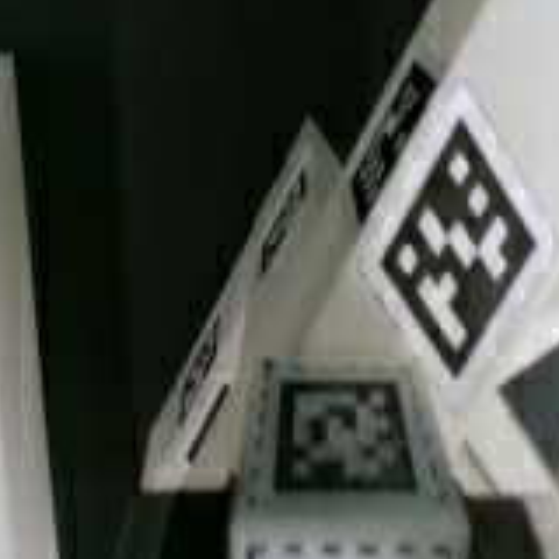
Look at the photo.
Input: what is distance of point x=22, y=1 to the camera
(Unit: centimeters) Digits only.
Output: 18.9
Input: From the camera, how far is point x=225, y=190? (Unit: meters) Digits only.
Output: 0.200
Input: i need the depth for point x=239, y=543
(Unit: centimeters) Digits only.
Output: 6.8
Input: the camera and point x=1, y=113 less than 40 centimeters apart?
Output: Yes.
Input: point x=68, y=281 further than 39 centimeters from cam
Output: No.
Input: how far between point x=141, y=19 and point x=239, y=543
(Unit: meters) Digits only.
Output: 0.145
